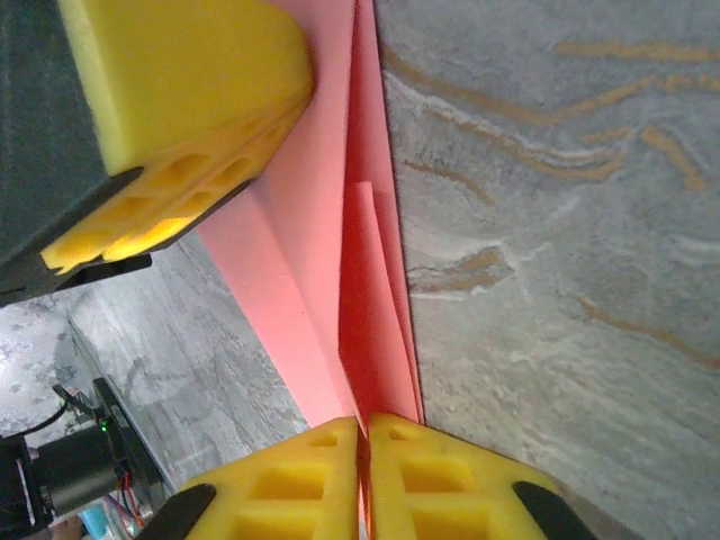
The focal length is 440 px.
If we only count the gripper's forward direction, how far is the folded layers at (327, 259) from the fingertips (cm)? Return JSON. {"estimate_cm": 1.7}
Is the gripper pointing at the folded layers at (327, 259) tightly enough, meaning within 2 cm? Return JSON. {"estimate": false}
